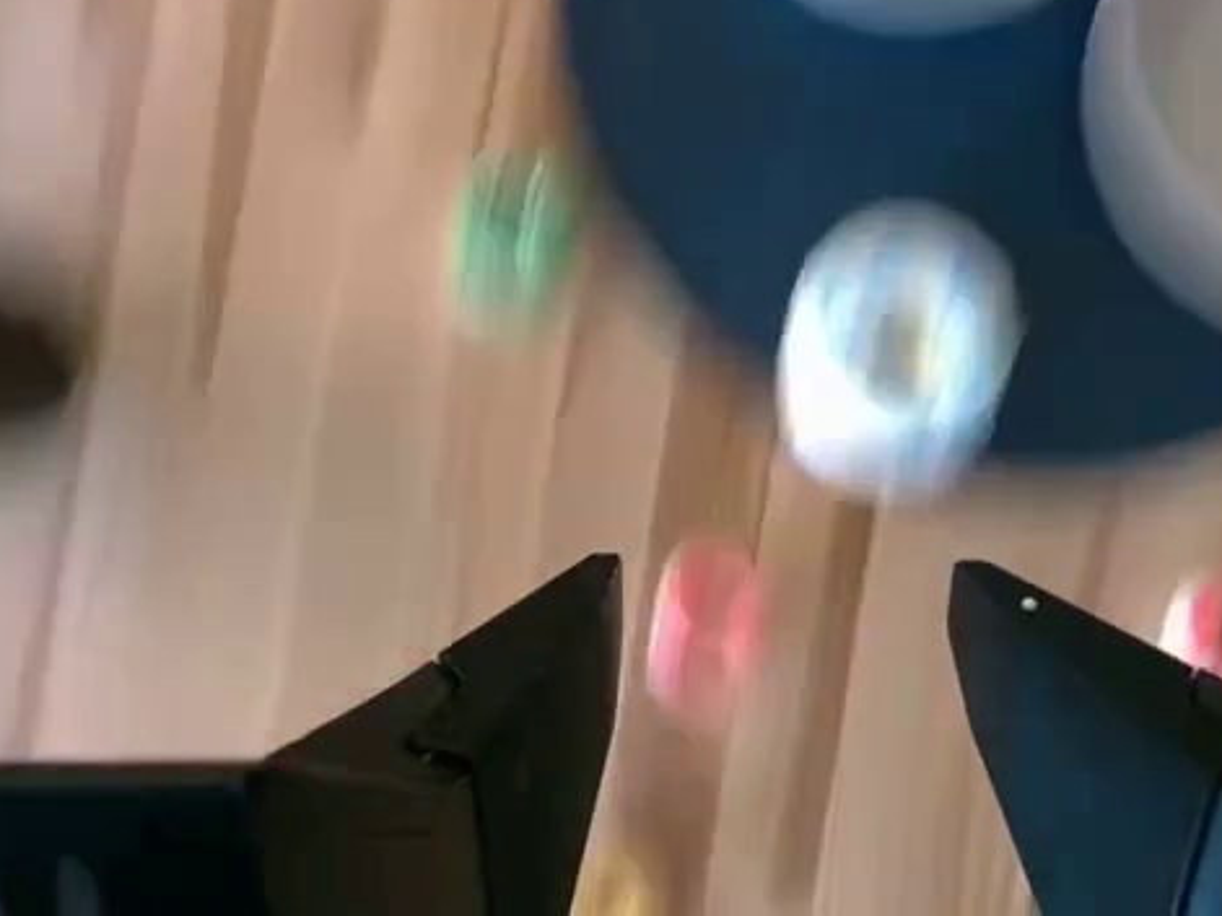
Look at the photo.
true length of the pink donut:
7.6 cm
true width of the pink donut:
4.3 cm
